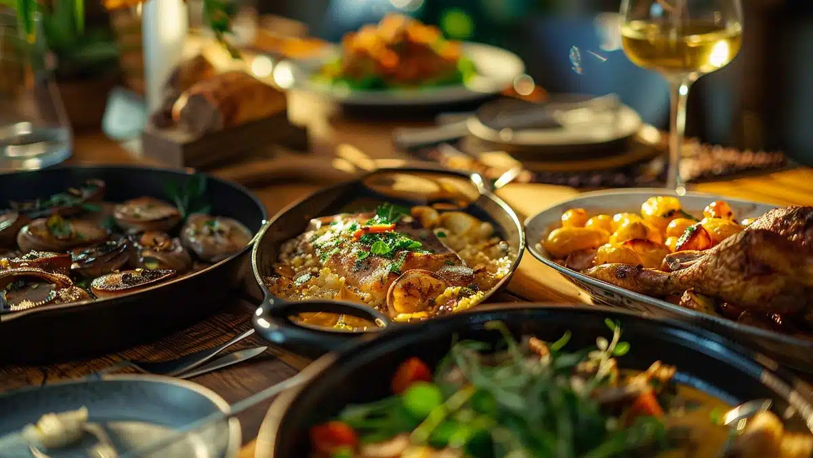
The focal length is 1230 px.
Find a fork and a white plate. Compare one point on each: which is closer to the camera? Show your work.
Fork: pixel (175, 363), depth ≈ 78.2 cm
White plate: pixel (474, 89), depth ≈ 134.3 cm
Depths: 78.2 < 134.3
Closer to the camera: fork
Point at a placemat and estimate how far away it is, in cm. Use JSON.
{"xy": [613, 164], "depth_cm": 112.5}
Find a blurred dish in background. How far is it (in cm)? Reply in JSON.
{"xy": [403, 67], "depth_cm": 137.8}
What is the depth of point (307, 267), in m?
0.858
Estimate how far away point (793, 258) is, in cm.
73.8
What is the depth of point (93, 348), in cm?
79.1
